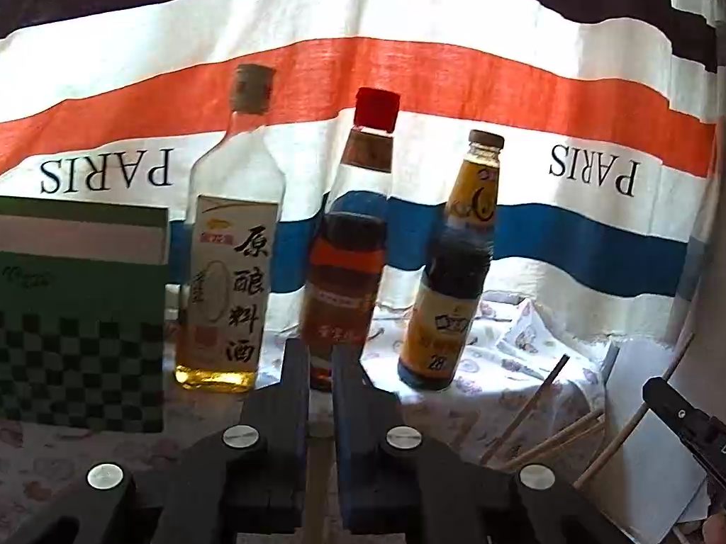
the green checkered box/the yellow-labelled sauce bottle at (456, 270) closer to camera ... the green checkered box
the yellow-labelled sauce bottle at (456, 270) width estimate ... 5.5 centimeters
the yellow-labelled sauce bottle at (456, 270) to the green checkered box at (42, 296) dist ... 31.7 centimeters
